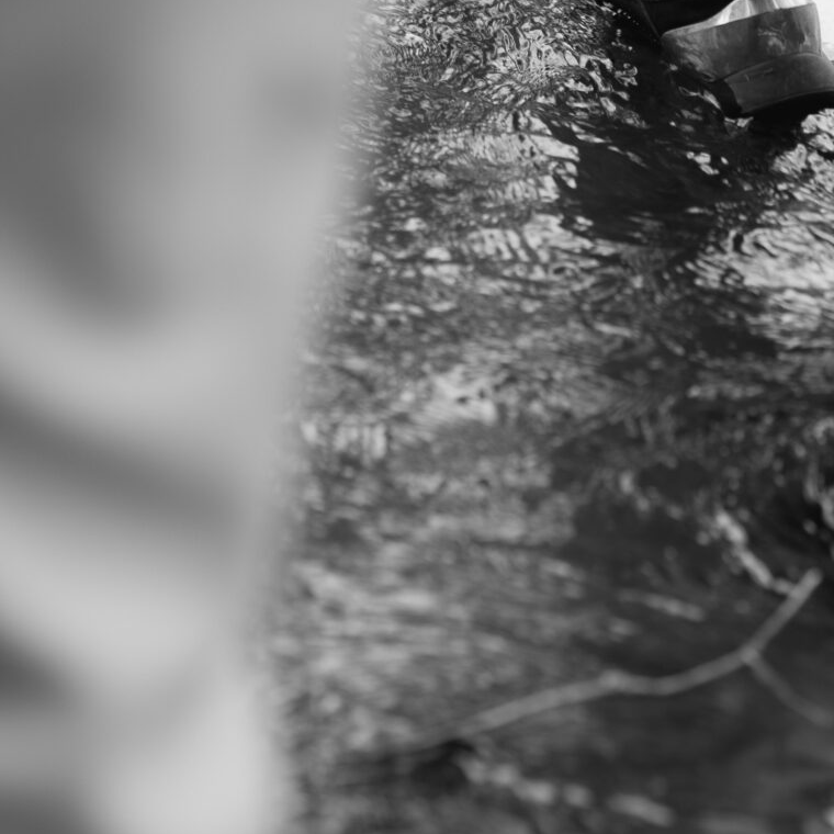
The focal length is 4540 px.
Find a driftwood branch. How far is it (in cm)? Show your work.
Pixel: (617, 686)
Edge pixels: (381, 758), (820, 590)
Span in the image = √((820 - 381)² + (758 - 590)²) = 470 px
Physical span ≈ 24.8 cm
Depth = focal length · physical span / span in the image = 4540 · 24.8 / 470 = 239.6 cm
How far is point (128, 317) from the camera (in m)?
1.550
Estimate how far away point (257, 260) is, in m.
1.576
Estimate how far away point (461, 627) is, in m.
2.443
